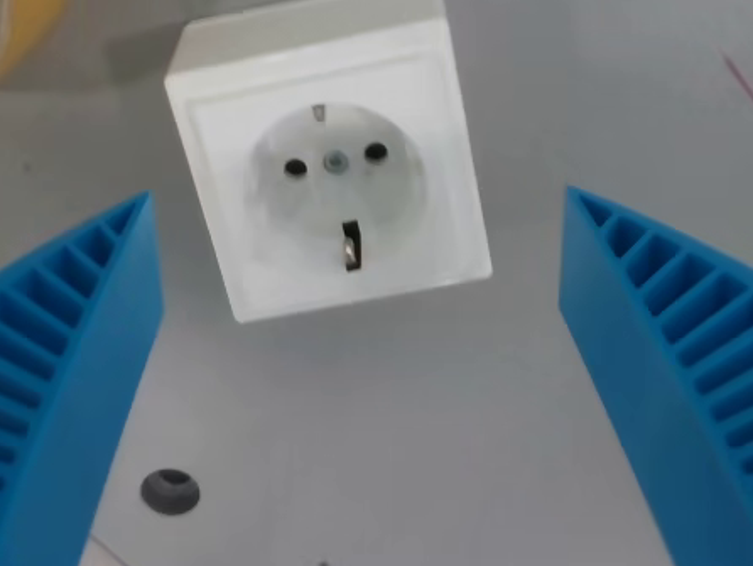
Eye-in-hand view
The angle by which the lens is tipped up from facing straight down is 28°.
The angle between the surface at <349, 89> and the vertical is 84°.
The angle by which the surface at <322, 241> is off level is 56°.
